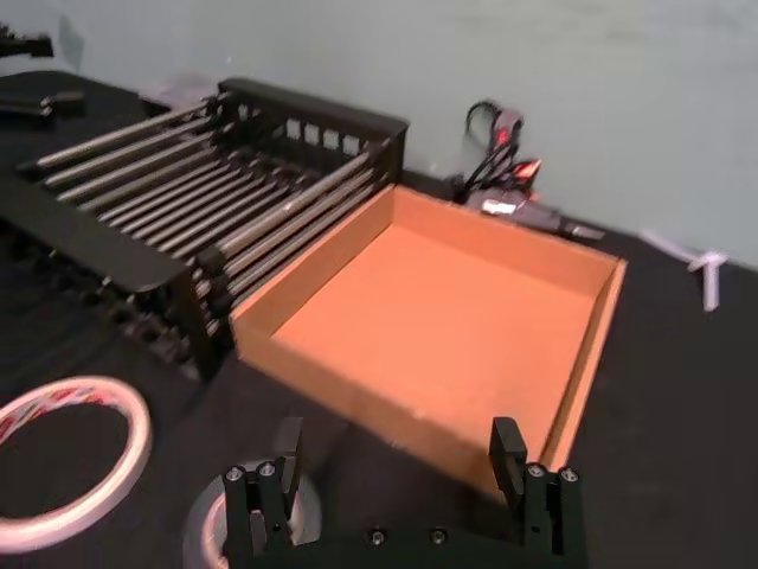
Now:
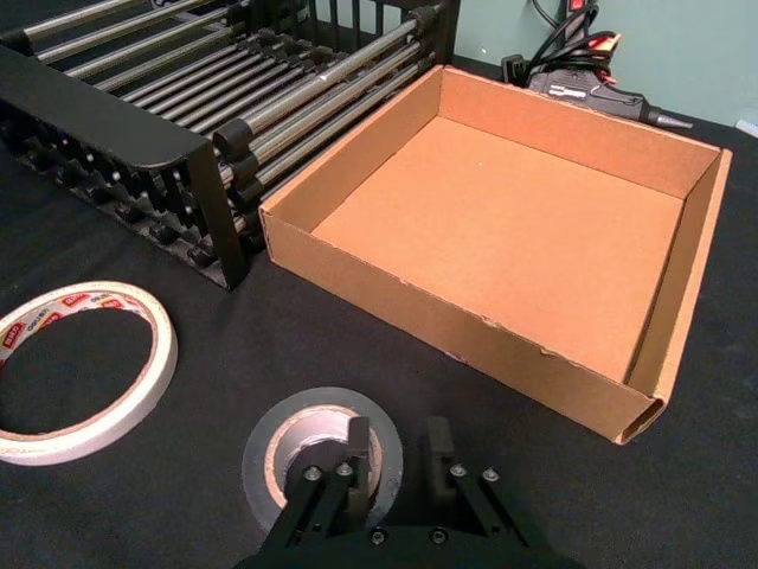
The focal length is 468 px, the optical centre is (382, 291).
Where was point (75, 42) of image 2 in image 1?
[79, 167]
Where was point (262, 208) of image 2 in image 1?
[231, 315]
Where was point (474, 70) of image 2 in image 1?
[422, 186]
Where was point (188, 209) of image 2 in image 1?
[169, 313]
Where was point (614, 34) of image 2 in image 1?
[535, 161]
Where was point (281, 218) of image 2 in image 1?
[247, 324]
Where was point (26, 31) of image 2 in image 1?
[40, 162]
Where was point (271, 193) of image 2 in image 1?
[240, 301]
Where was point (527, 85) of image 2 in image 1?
[465, 201]
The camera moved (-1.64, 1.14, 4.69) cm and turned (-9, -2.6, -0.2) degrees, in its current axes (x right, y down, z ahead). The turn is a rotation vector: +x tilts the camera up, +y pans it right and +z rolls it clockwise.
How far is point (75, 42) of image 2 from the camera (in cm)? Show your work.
Same point in image 1: (79, 167)
Lens distortion: small
Corrected for the turn = (79, 167) rotated by (9, 2.6, 0.2) degrees = (93, 88)
Disparity in y = 88 - 42 = 46 px
Pixels from centre = 88 - 291 = -203 px
Depth = (focal length · move down - pixels from centre · move ahead) / disparity = (468 · 1.14 - (-203) · 4.69) / 46 = (533.52 - (-952.07)) / 46 = 1485.59 / 46 = 32.3 cm
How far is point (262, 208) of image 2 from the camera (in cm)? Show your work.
Same point in image 1: (231, 315)
Lens distortion: small
Corrected for the turn = (231, 315) rotated by (9, 2.6, 0.2) degrees = (254, 241)
Disparity in y = 241 - 208 = 33 px
Pixels from centre = 241 - 291 = -50 px
Depth = (focal length · move down - pixels from centre · move ahead) / disparity = (468 · 1.14 - (-50) · 4.69) / 33 = (533.52 - (-234.5)) / 33 = 768.02 / 33 = 23.3 cm
